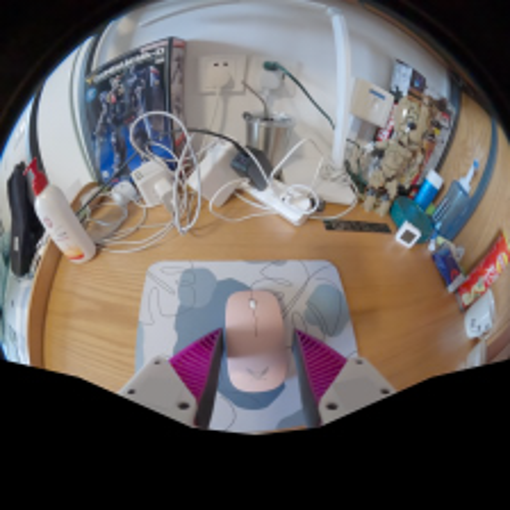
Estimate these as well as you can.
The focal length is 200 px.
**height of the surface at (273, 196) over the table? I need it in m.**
0.033

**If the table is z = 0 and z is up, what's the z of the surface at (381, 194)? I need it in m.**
0.039

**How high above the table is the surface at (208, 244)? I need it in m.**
0.000

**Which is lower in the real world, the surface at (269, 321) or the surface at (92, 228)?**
surface at (92, 228)

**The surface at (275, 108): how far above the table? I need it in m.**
0.135

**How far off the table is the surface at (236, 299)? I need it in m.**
0.024

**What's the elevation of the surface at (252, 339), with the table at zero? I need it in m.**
0.034

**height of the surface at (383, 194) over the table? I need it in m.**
0.041

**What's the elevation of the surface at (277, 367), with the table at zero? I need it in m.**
0.029

